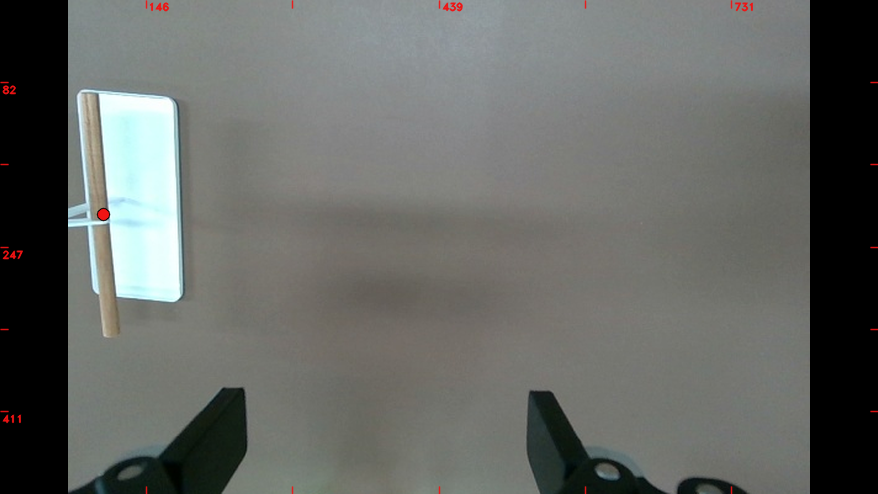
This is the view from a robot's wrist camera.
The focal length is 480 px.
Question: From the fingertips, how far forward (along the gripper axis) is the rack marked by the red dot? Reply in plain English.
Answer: Approx. 11 inches.

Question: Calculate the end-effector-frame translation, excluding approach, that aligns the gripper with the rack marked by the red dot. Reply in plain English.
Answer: The move is 11 inches to the left and 2 inches up.

